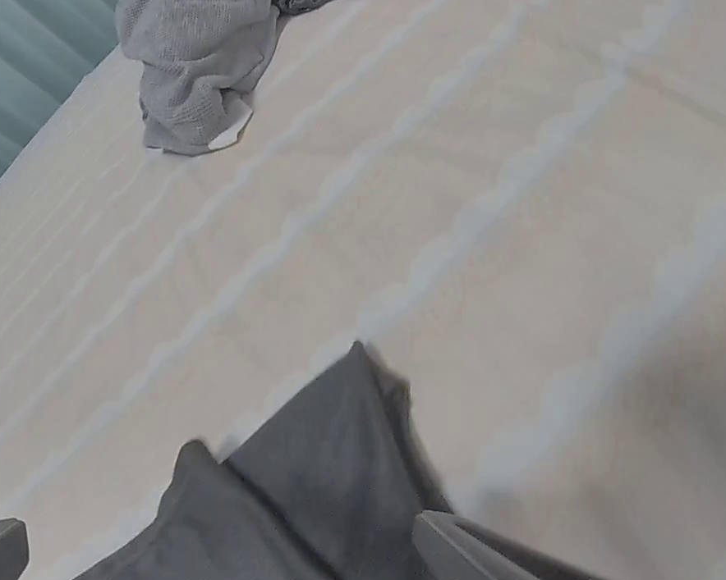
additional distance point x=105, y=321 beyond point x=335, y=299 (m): 0.071
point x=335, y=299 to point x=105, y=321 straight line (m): 0.186
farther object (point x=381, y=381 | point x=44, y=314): point x=44, y=314
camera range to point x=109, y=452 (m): 0.201
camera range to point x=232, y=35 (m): 0.331
